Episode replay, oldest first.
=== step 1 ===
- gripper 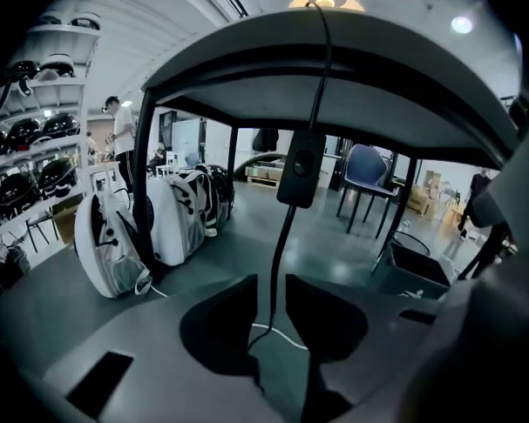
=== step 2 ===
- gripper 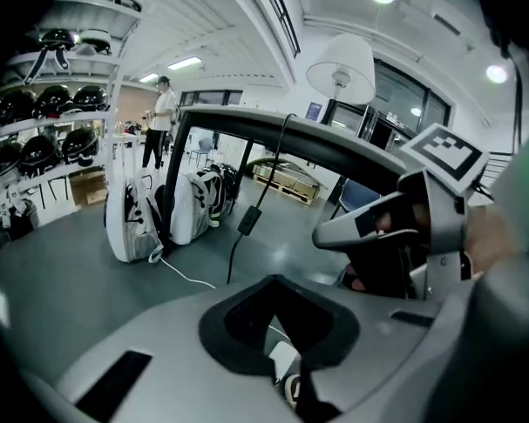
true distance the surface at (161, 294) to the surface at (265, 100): 4.1 m
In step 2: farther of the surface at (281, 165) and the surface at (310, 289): the surface at (281, 165)
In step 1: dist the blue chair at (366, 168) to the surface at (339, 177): 1.8 m
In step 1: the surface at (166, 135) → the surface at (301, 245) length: 5.7 m
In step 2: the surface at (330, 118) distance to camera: 0.3 m
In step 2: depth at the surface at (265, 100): 2.9 m
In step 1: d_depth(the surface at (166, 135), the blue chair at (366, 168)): 2.7 m
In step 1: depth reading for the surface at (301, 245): 0.8 m
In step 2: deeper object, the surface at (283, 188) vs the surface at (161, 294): the surface at (283, 188)
